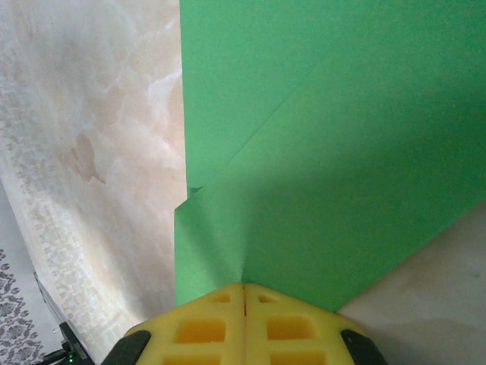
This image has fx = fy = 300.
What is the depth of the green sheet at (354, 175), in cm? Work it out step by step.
Actual size ≈ 3.9 cm
Edges: (279, 105), (425, 241)
Apparent size = √((425 - 279)² + (241 - 105)²) = 200 px
Distance from the camera = focal length · actual size / apparent size = 300 · 3.9 / 200 = 5.8 cm
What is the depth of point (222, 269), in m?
0.10
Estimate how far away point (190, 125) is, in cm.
8.7
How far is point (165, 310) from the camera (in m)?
0.15
